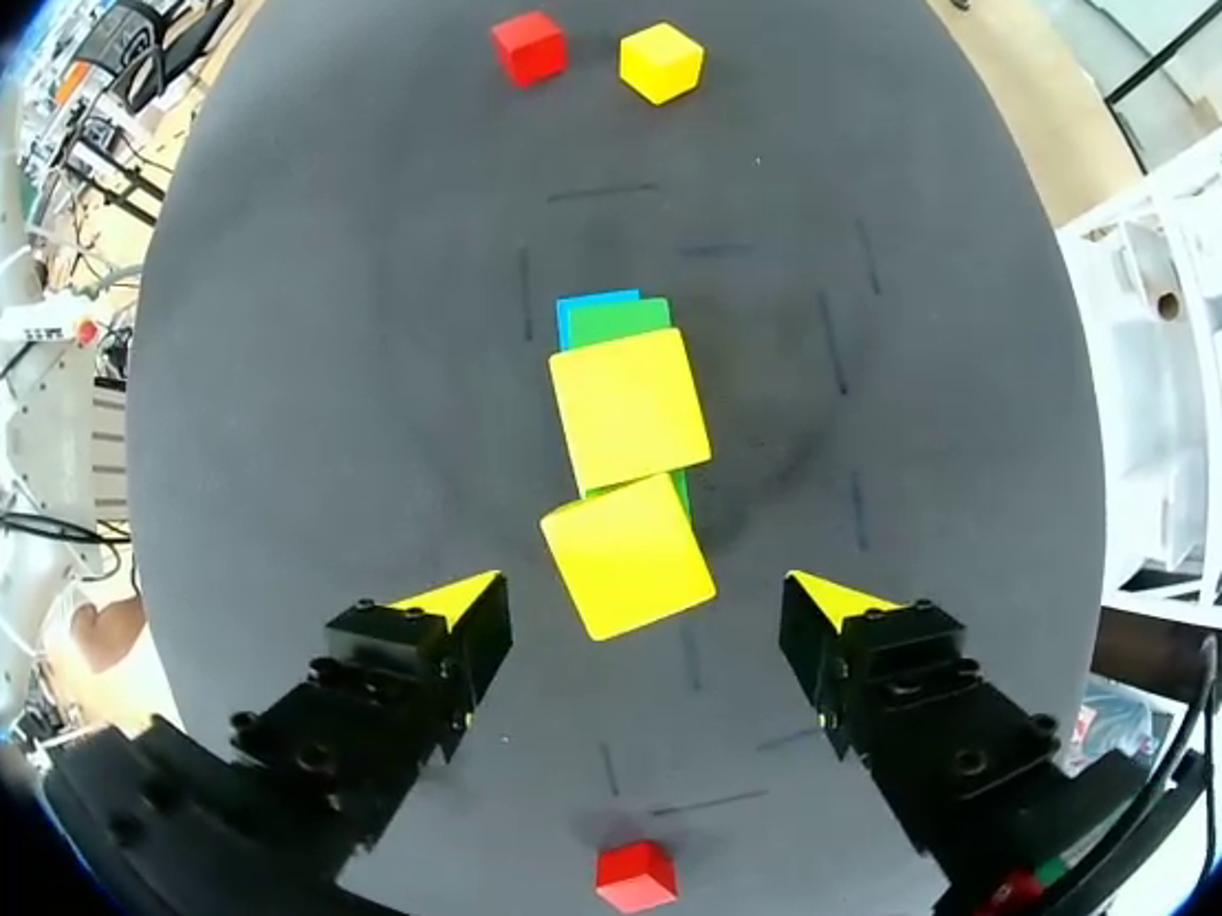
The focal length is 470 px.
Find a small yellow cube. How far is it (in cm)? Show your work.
Pixel: (626, 395)
Opposite edges: (612, 342), (646, 476)
Apparent span = √((646 - 612)² + (476 - 342)²) = 138 px
Actual span ≈ 3.0 cm
Distance = focal length · actual span / apparent span = 470 · 3.0 / 138 = 10.2 cm
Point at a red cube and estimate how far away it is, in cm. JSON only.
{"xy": [531, 53], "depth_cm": 18.2}
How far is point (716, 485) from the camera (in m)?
0.188
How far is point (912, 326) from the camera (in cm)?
20.4
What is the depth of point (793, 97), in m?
0.214
